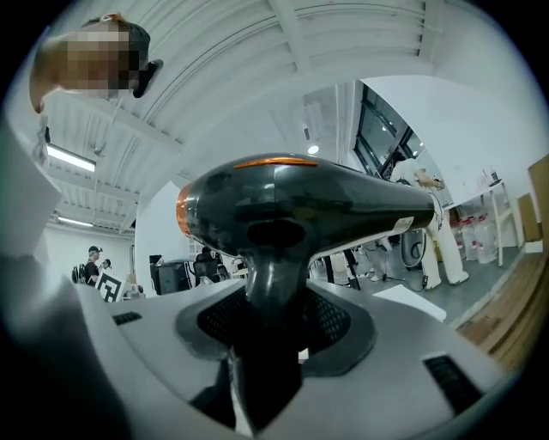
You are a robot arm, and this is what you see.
Prompt: Which lies at the greater depth: the spot at column 193, row 281 or the spot at column 344, row 273?
Response: spot at column 344, row 273

Prompt: Which lies at the greater depth: the spot at column 354, row 275 or the spot at column 211, row 275?
Response: spot at column 211, row 275

Prompt: Which lies at the greater depth: the spot at column 191, row 115 or the spot at column 374, row 149?
Response: spot at column 374, row 149

